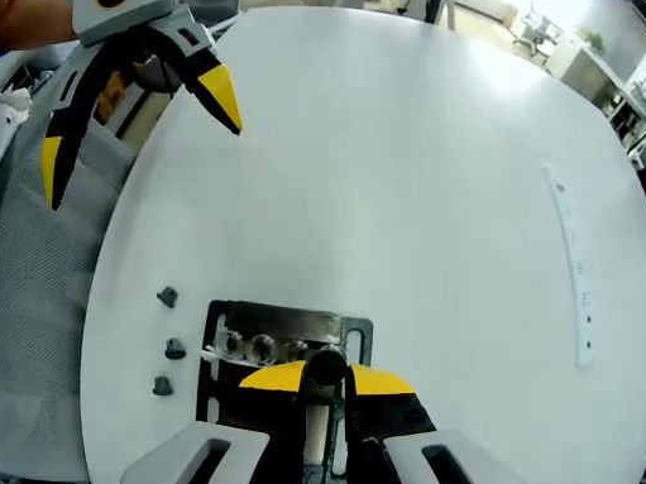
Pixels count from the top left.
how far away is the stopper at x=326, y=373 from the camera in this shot Around 116 mm.
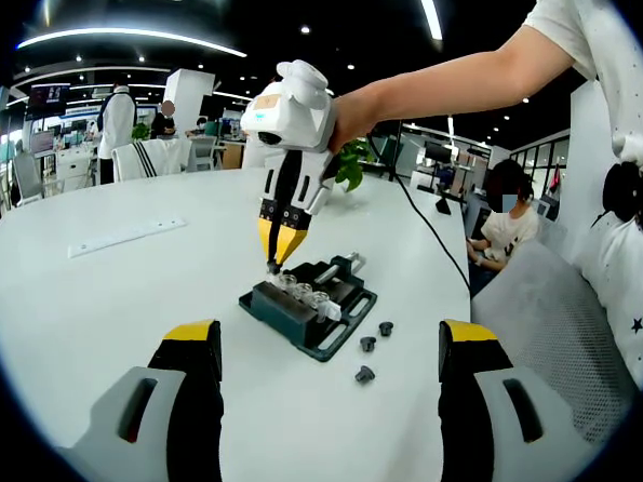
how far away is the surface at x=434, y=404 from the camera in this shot Around 172 mm.
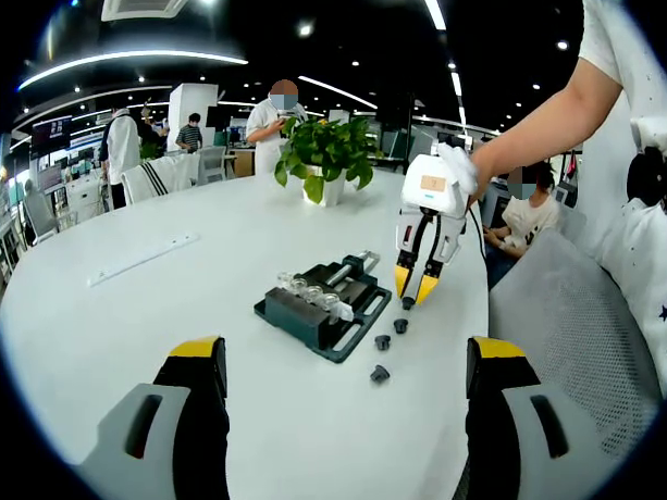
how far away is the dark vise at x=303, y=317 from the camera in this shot Around 233 mm.
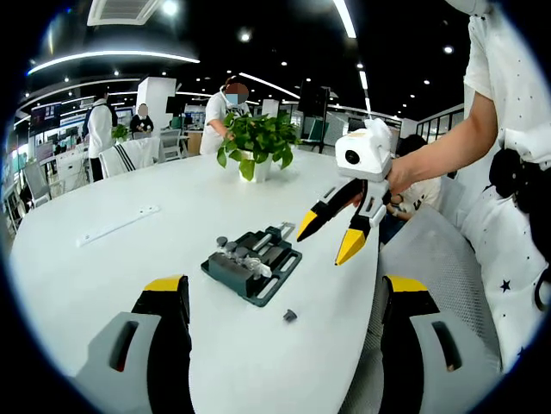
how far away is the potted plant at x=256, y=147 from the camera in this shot Around 680 mm.
